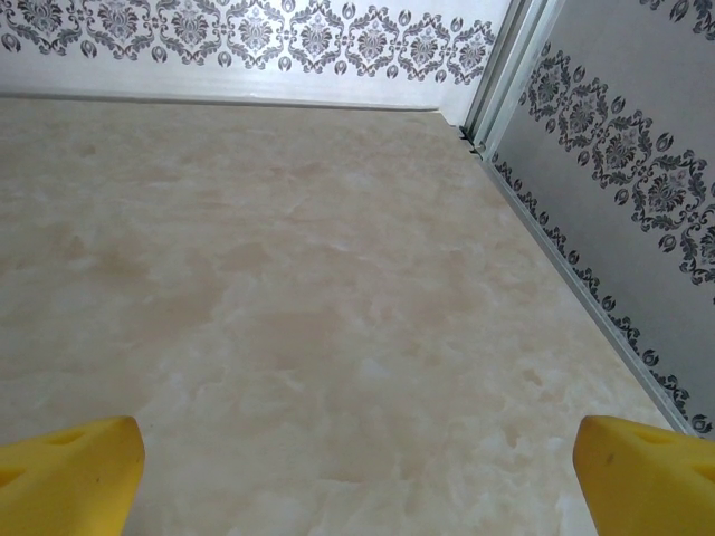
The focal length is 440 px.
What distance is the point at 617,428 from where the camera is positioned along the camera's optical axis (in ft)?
0.27

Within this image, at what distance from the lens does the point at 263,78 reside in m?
0.46

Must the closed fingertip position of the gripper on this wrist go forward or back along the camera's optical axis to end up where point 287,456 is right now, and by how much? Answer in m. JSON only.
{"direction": "forward", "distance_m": 0.136}

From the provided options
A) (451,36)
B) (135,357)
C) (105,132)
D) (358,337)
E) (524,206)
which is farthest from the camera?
(524,206)

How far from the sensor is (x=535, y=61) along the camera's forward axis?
475 mm

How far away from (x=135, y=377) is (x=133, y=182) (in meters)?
0.18

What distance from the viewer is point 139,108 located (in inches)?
16.52

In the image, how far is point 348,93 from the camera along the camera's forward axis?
49.1 centimetres

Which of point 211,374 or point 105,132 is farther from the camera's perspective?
point 105,132

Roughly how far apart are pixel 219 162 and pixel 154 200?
72mm

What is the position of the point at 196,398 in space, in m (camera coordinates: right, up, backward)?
(-0.089, -0.069, -0.241)

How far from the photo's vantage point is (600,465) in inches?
3.36

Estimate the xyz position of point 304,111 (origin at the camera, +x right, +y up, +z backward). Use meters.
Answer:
(-0.058, 0.175, -0.474)

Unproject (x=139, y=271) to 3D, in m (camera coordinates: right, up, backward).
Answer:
(-0.145, 0.001, -0.291)

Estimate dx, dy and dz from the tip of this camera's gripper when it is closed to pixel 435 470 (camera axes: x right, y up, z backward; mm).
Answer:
(41, -72, -144)

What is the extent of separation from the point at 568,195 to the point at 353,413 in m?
0.33

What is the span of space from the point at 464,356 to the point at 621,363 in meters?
0.12

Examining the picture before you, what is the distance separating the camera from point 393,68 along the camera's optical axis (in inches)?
19.01

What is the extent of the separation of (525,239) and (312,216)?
190mm

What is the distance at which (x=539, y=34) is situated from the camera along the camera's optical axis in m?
0.46

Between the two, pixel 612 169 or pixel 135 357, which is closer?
pixel 135 357

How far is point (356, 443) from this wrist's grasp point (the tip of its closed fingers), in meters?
0.16

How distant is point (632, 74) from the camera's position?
36.7 centimetres

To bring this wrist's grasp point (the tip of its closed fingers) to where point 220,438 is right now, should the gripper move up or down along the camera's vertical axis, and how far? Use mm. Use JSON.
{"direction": "down", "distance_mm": 51}

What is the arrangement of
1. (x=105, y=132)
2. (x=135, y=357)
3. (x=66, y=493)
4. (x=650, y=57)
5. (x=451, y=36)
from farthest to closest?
(x=451, y=36), (x=105, y=132), (x=650, y=57), (x=135, y=357), (x=66, y=493)

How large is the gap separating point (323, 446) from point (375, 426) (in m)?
0.03

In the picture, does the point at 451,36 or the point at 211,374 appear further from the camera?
the point at 451,36
